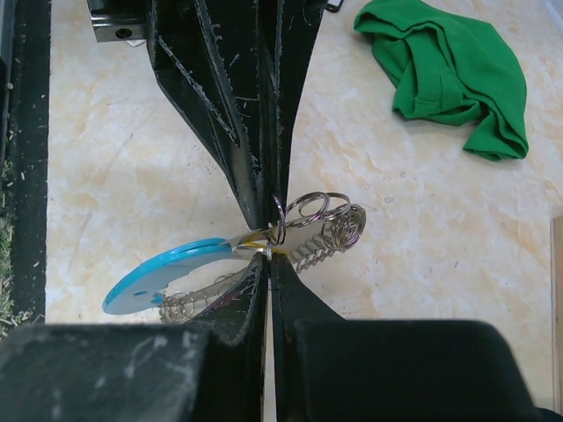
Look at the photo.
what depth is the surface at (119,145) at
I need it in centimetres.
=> 31.6 centimetres.
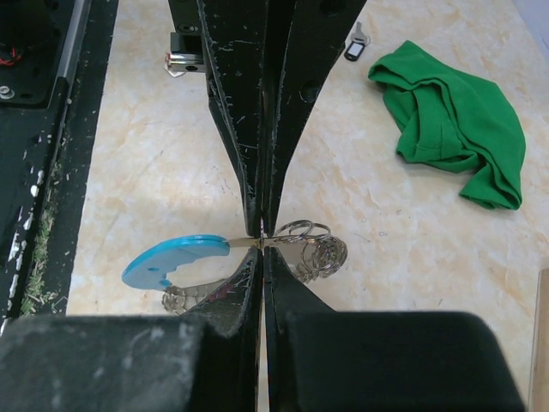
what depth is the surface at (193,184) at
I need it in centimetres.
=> 35.6 centimetres.
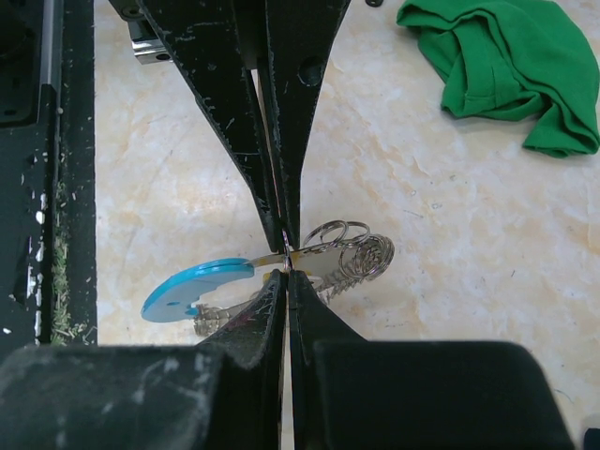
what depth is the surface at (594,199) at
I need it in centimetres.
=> 36.8 centimetres.
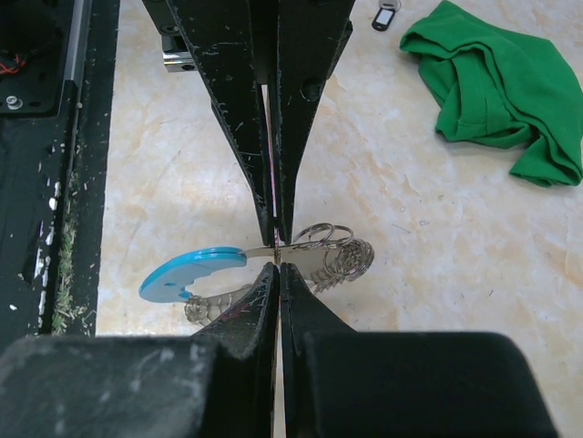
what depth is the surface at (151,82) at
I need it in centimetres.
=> 39.3 centimetres.
